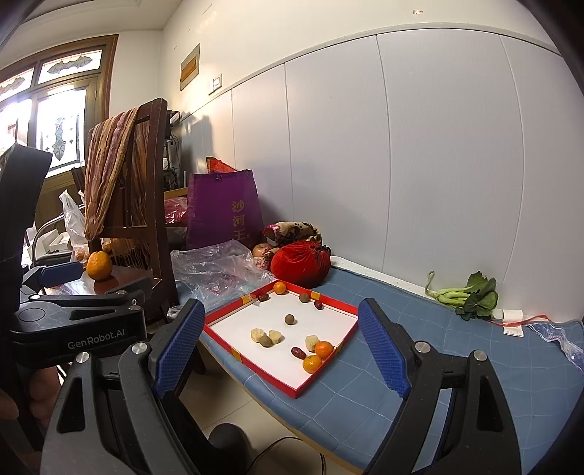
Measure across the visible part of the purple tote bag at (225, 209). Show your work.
Real size ≈ 25.4 cm
Edges: (187, 209), (260, 209)
Size in pixels = 260 − 187 = 73 px
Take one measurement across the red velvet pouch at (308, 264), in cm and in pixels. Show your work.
Real size ≈ 16.4 cm
Edges: (276, 253), (328, 271)
Size in pixels = √((328 − 276)² + (271 − 253)²) = 55 px
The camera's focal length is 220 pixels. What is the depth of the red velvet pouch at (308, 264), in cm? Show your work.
Depth = focal length × real size / size in pixels = 220 × 16.4 / 55 = 65.6 cm
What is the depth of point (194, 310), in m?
0.101
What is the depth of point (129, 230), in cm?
52.7
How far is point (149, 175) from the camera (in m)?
0.487
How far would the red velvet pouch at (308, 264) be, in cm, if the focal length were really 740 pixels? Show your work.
Depth = focal length × real size / size in pixels = 740 × 16.4 / 55 = 220.7 cm
